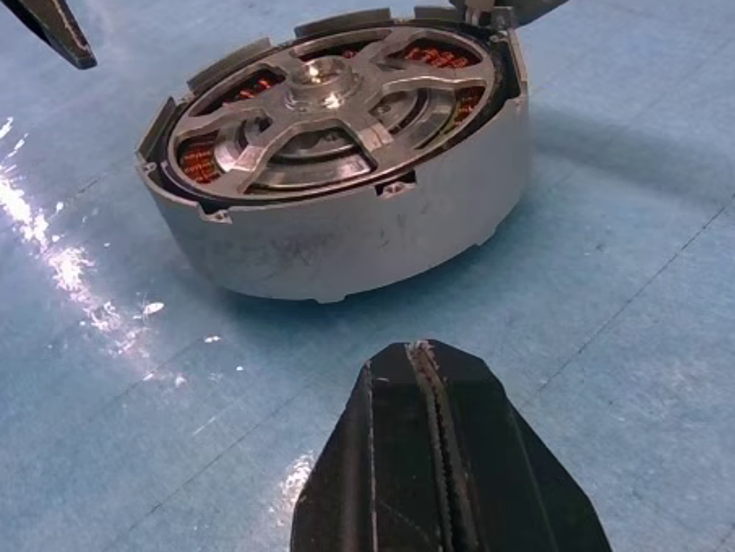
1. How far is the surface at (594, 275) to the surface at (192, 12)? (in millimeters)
275
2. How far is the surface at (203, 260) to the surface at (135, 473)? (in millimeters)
51
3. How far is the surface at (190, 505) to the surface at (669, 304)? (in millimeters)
106
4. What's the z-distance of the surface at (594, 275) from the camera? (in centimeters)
14.7
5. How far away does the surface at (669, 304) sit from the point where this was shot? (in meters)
0.137
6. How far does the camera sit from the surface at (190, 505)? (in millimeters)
125
